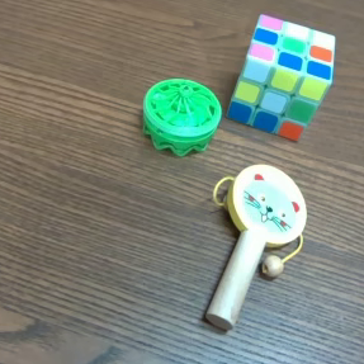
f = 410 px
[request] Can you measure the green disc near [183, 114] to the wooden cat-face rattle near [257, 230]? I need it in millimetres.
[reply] 88 millimetres
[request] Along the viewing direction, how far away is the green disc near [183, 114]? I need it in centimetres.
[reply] 26.5 centimetres
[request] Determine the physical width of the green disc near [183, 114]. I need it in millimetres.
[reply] 51 millimetres
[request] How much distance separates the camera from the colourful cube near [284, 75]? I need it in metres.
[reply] 0.260 metres
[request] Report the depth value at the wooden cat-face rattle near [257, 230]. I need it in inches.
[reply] 9.1 inches
